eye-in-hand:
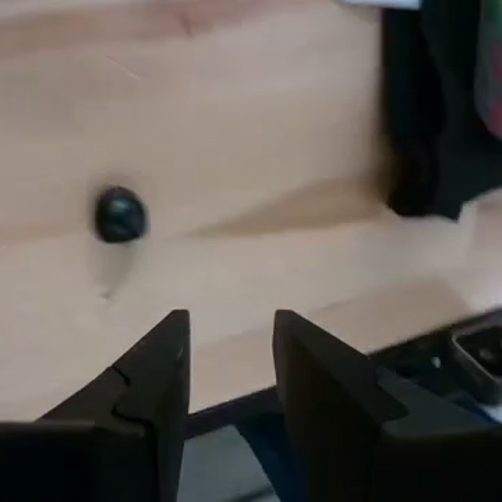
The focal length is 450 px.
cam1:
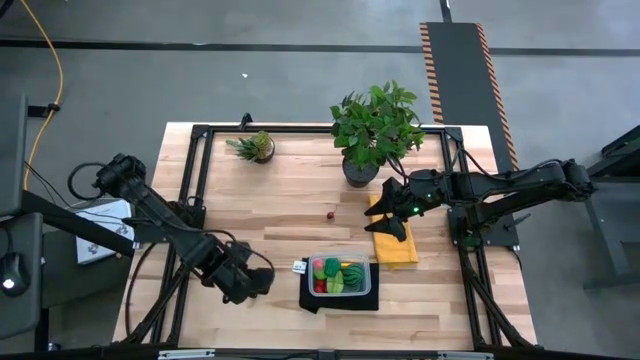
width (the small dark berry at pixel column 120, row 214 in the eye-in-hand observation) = 0.02 m
